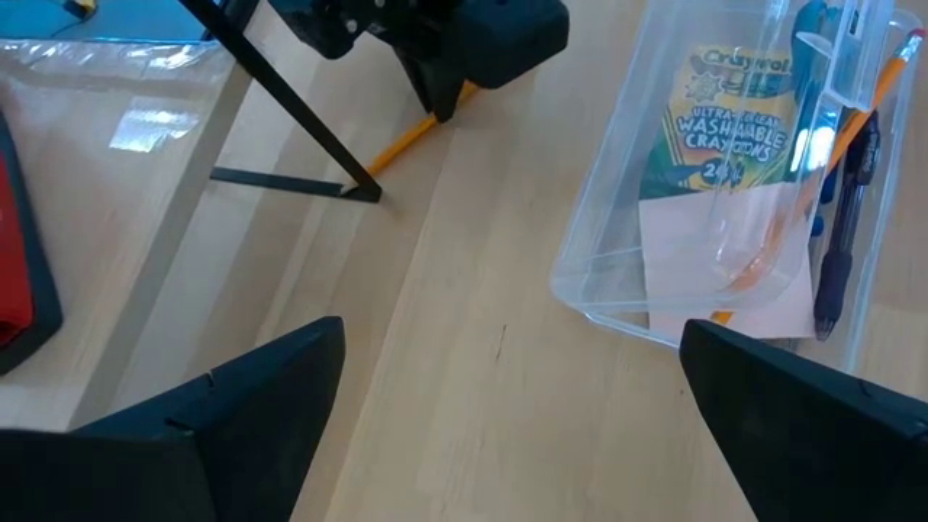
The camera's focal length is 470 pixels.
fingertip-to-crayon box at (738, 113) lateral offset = Right by 141mm
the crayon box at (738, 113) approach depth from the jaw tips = 179mm
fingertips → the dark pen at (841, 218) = 233mm
